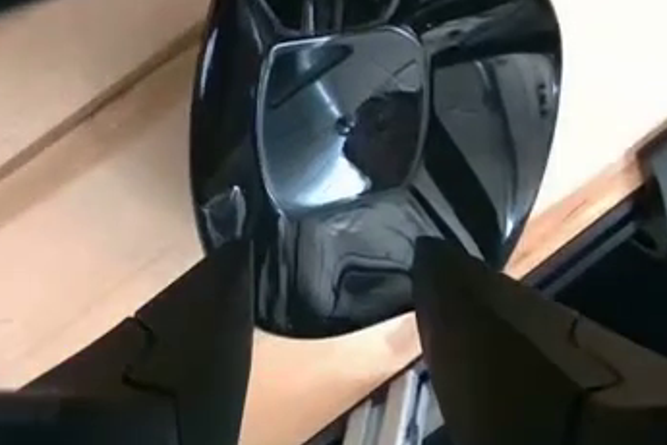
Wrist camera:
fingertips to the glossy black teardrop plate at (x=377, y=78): 35 mm
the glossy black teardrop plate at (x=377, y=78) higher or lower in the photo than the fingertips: higher
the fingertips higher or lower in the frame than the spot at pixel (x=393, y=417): higher
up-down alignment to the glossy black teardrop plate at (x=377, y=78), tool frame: 31 mm up
